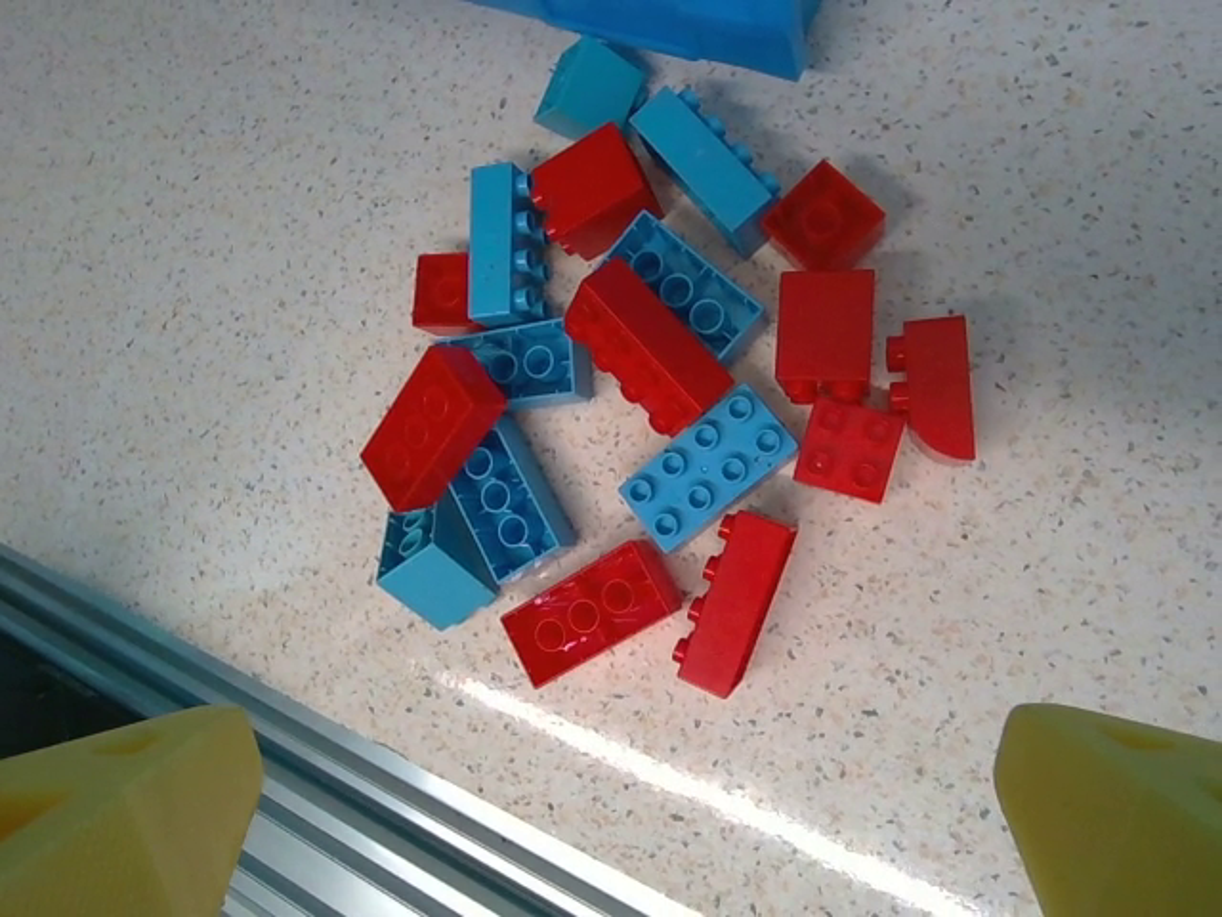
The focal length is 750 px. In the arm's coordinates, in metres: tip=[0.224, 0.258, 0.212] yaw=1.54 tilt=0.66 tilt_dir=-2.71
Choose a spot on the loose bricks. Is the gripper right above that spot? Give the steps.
Loose bricks: pixel (650, 383)
Where the gripper would land: (797, 616)
Offset right in the image ≈ -0.047 m
Offset up in the image ≈ 0.087 m
Image right, in the arm's axes = (cos(yaw), sin(yaw)) = (cos(1.54), sin(1.54)) = (0.031, 1.000)
Image up, in the arm's axes = (-sin(yaw), cos(yaw)) = (-1.000, 0.031)
Move = offset right · image right + offset up · image up = -0.047 · (0.031, 1.000) + 0.087 · (-1.000, 0.031) = (-0.088, -0.044) m
Goal = tip + move = (0.224, 0.258) + (-0.088, -0.044) = (0.136, 0.214) m
Distance to move = √((-0.088)² + (-0.044)²) = 0.098 m
Lined up (within 0.02 m)? 0.098 ≥ 0.02, so no
